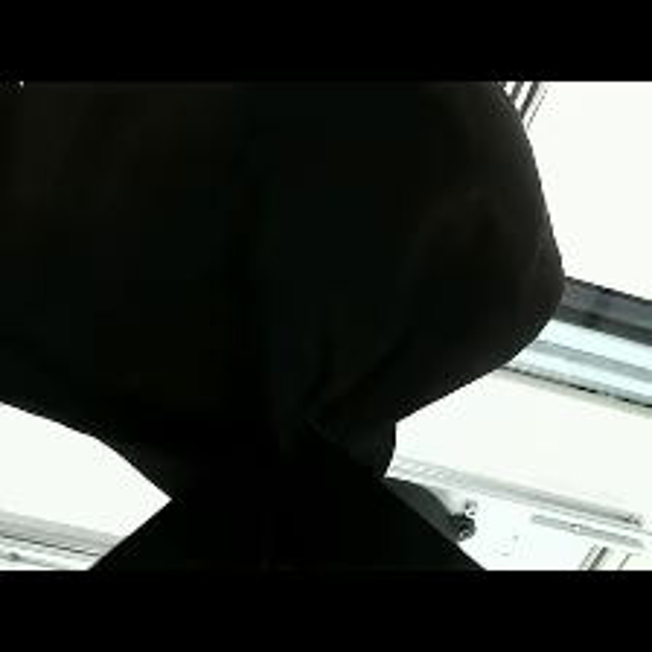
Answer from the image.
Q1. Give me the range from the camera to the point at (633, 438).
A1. 439 millimeters

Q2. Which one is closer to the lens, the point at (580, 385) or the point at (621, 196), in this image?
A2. the point at (621, 196)

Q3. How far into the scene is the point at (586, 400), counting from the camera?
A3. 427 millimeters

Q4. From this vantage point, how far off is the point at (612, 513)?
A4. 469 millimeters

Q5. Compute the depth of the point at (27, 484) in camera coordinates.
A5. 468 millimeters

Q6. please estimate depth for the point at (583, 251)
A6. 381 millimeters

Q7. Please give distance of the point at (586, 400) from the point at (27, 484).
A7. 380 millimeters

